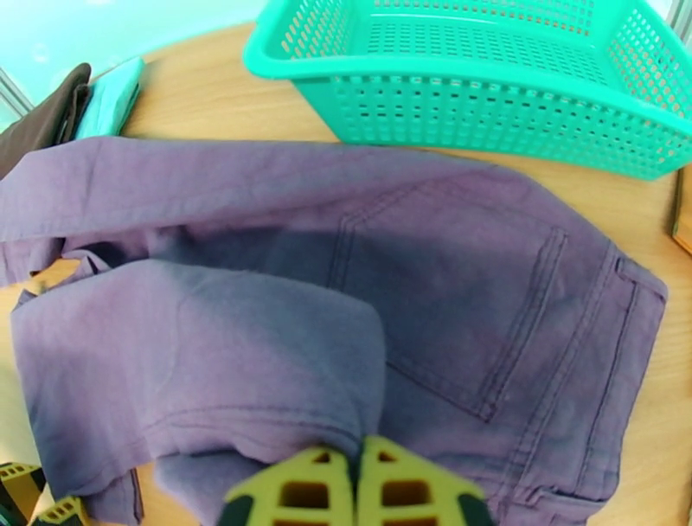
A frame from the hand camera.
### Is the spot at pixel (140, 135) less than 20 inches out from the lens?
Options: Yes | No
Yes

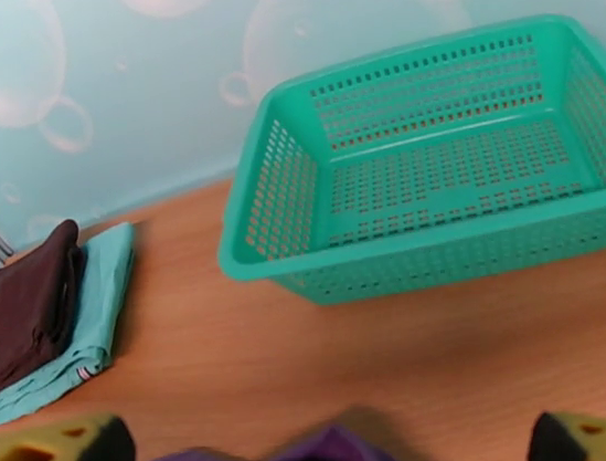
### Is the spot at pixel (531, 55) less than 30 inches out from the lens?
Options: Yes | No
Yes

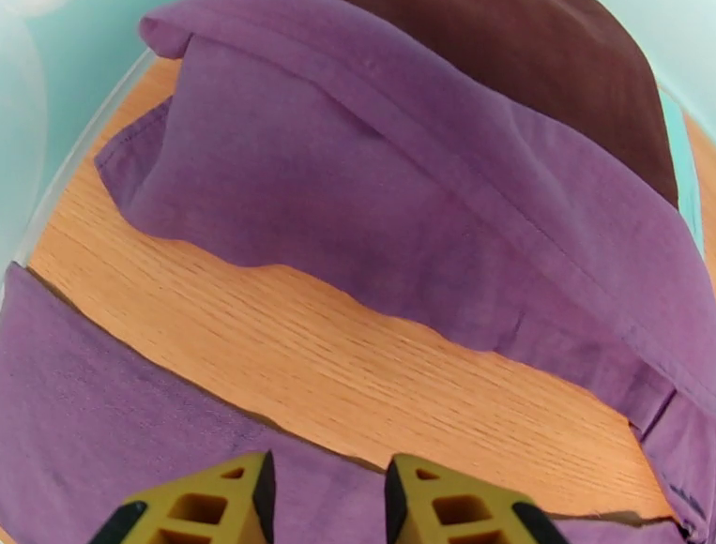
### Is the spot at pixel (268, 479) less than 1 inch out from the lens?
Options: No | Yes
No

